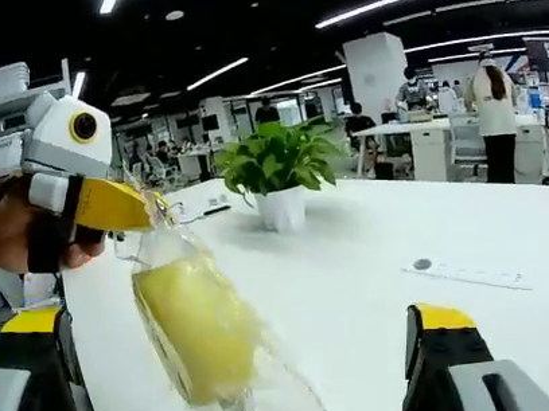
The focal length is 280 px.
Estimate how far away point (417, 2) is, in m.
3.22
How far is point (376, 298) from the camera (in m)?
0.42
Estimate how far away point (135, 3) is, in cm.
264.0
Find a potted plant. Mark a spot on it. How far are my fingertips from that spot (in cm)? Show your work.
Where the fingertips would meet: pixel (262, 302), depth ≈ 12.8 cm
Potted plant: pixel (280, 161), depth ≈ 76.2 cm
Forward = object depth - fingertip depth = 76.2 - 12.8 = 63.4 cm
Right of the fingertips ≈ 10.2 cm
Down from the fingertips ≈ -12.4 cm
Distance = √(forward² + right² + down²) = √(63.4² + 10.2² + (-12.4)²) = 65.4 cm
